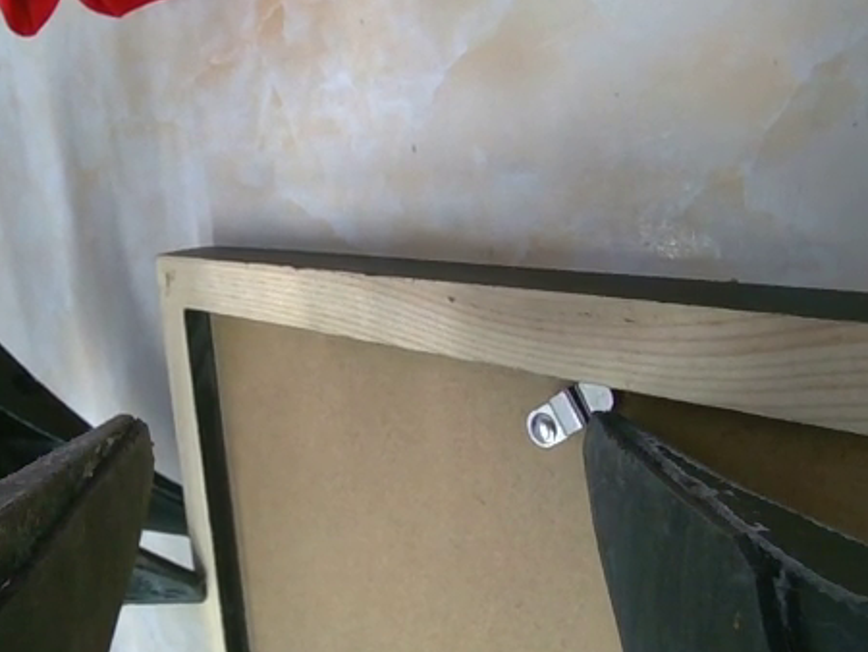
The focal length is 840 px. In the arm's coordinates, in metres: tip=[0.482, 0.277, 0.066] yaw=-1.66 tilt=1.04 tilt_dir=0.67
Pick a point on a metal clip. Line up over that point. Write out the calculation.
Metal clip: pixel (556, 419)
Going straight down, the gripper lands at: (493, 395)
Gap right in the picture ≈ 0.018 m
Gap up in the picture ≈ 0.000 m
Picture right, in the arm's axes = (cos(yaw), sin(yaw)) = (cos(-1.66), sin(-1.66)) = (-0.089, -0.996)
Picture up, in the arm's axes = (-sin(yaw), cos(yaw)) = (0.996, -0.089)
Move = gap right × picture right + gap up × picture up = 0.018 × (-0.089, -0.996) + 0.000 × (0.996, -0.089) = (-0.002, -0.018) m
Goal = tip + move = (0.482, 0.277) + (-0.002, -0.018) = (0.480, 0.259) m
Length of the move = √((-0.002)² + (-0.018)²) = 0.018 m
Lined up already (within 0.02 m)? 0.018 < 0.02, so yes
